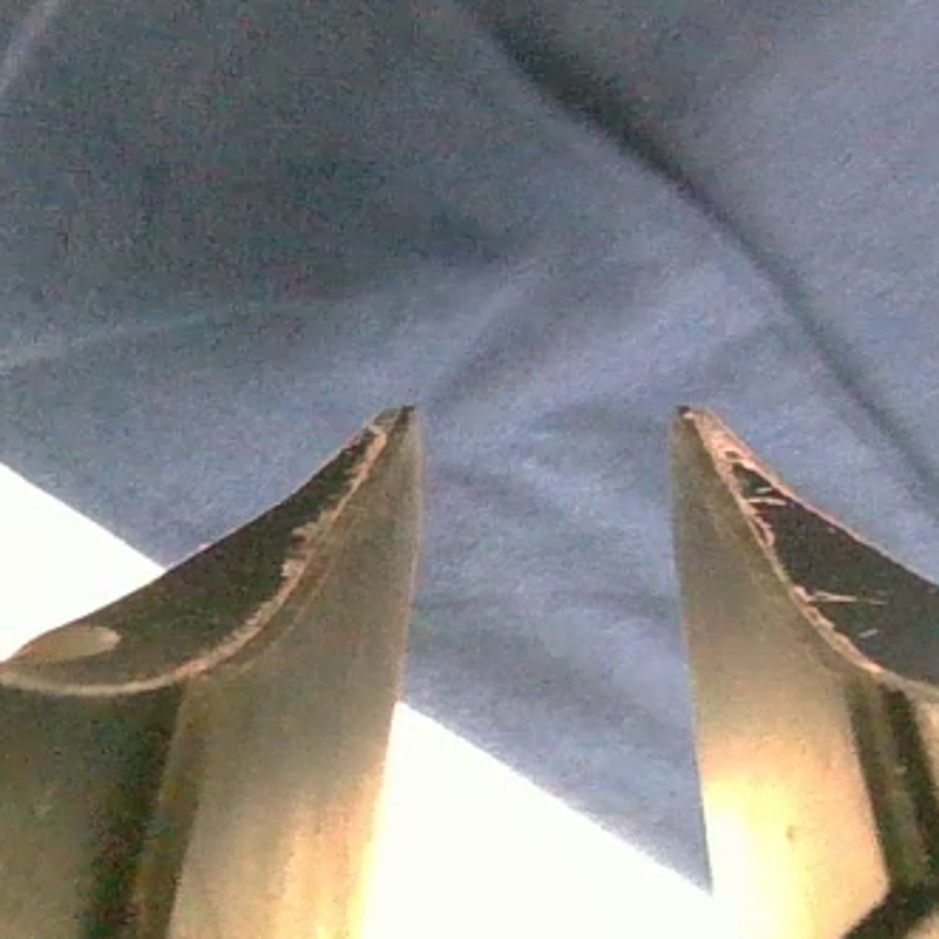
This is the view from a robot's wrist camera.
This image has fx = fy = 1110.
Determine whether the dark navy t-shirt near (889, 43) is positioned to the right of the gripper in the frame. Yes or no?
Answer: Yes
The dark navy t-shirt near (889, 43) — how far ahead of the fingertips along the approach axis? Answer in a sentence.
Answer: The remaining forward travel before the fingers are even with the dark navy t-shirt near (889, 43) is 2.0 in.
